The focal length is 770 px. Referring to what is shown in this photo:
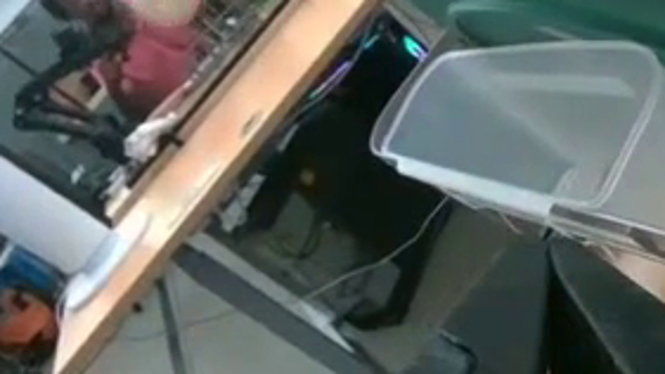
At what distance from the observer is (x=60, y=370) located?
170.5cm

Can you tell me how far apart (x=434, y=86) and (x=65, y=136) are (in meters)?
2.63

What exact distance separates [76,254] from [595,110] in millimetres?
1836

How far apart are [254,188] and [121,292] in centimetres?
61.5

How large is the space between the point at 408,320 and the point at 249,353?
3.237 ft

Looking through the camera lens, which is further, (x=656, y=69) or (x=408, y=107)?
(x=408, y=107)

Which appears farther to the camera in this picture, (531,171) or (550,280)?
(531,171)

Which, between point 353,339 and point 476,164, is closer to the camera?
point 476,164

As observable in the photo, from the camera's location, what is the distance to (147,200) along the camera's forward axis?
7.233 ft

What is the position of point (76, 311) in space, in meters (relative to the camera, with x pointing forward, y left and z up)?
(1.941, 0.579, -0.284)

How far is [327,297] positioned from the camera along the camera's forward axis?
95.94 inches

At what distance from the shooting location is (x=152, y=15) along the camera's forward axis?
2.79 meters

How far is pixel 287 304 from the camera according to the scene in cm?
234.6

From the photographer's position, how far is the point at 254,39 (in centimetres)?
249.0

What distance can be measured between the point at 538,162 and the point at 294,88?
4.511 feet

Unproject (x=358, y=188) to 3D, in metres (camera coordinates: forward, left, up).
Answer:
(2.383, -0.088, -0.001)

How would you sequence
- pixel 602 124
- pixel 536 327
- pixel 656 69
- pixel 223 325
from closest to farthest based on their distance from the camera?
pixel 536 327 → pixel 656 69 → pixel 602 124 → pixel 223 325

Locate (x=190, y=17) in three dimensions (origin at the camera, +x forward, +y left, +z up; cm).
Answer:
(279.3, 48.5, 59.8)

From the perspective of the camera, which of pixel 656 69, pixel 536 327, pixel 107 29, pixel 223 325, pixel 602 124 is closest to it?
pixel 536 327

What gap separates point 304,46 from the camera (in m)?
1.95

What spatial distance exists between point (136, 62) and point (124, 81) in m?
0.08

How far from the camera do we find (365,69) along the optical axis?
2514 mm

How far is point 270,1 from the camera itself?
2.63 meters
